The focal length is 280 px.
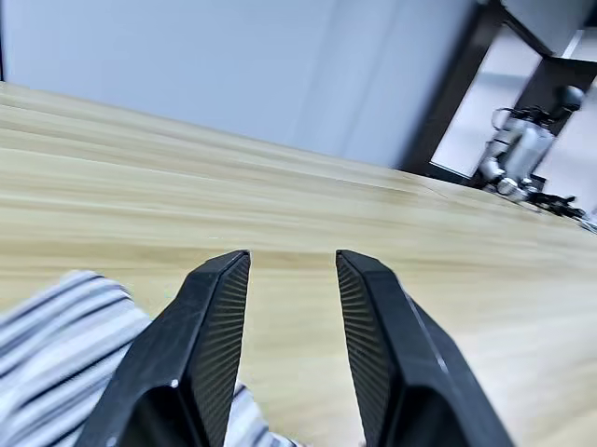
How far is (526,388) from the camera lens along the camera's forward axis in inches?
8.54

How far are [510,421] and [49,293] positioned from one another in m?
0.294

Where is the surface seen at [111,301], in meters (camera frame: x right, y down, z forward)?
(-0.108, 0.036, 0.165)

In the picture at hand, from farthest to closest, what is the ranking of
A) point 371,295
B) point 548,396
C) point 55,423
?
point 548,396
point 55,423
point 371,295

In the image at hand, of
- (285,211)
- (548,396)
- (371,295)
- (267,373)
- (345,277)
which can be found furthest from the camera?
(285,211)

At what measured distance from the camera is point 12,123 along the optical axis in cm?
39.4

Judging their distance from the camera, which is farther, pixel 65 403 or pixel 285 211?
pixel 285 211

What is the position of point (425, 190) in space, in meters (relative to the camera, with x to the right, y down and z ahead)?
(0.396, -0.153, 0.878)

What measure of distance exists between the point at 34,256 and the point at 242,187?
27.3 cm

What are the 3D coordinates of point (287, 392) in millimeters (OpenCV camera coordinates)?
(-6, 86, 159)

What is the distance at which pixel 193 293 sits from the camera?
6.9cm

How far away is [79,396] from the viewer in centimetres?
12.3

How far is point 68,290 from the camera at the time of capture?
0.535 ft

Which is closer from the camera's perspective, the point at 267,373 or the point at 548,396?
the point at 267,373

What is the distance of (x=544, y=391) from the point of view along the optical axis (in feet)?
0.718

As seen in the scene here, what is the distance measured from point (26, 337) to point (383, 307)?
0.170 meters

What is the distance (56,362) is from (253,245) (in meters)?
0.179

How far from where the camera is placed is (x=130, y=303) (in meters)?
0.169

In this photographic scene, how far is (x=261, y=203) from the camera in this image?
0.396m

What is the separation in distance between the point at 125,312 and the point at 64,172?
247mm

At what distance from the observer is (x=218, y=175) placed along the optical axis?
0.448m

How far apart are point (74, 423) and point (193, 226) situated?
19.5 cm
